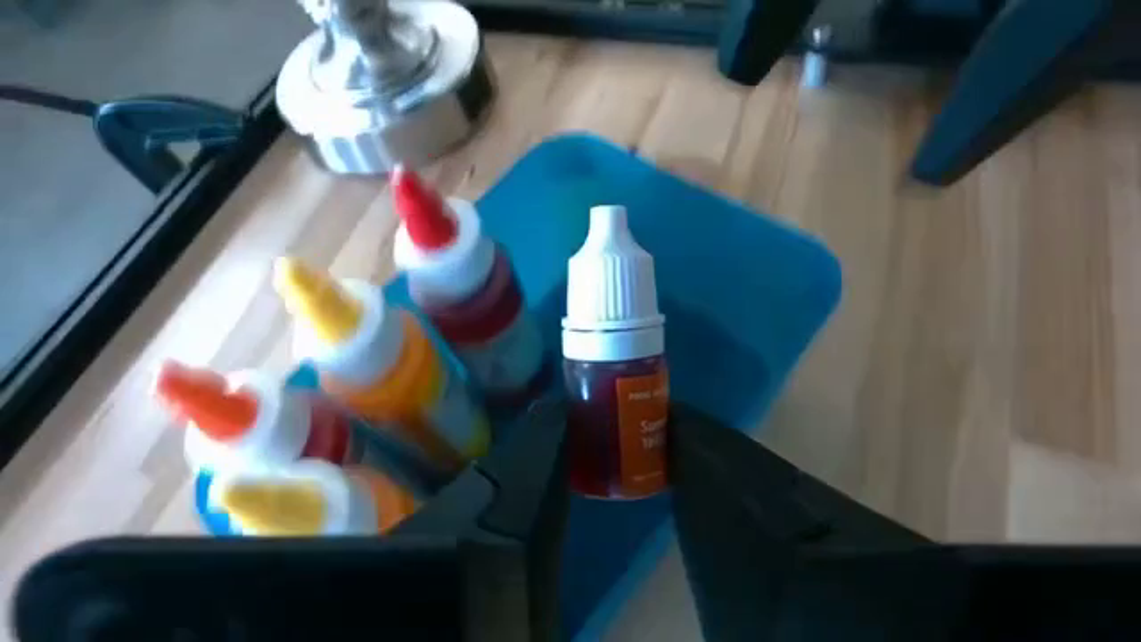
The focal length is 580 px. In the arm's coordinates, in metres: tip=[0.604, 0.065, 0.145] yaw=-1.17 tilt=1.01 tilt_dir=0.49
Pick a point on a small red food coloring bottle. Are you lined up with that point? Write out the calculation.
Small red food coloring bottle: pixel (615, 382)
Where the gripper would land if lowered straight down: (627, 425)
Gap right in the image ≈ -0.001 m
Gap up in the image ≈ -0.001 m
Image right, in the arm's axes = (cos(yaw), sin(yaw)) = (cos(-1.17), sin(-1.17)) = (0.390, -0.921)
Image up, in the arm's axes = (-sin(yaw), cos(yaw)) = (0.921, 0.390)
Move = gap right · image right + gap up · image up = -0.001 · (0.390, -0.921) + (-0.001) · (0.921, 0.390) = (-0.001, 0.001) m
Target = tip + move = (0.604, 0.065) + (-0.001, 0.001) = (0.603, 0.066) m
Length of the move = √((-0.001)² + 0.001²) = 0.001 m
Lined up (within 0.02 m)? 0.001 < 0.02, so yes
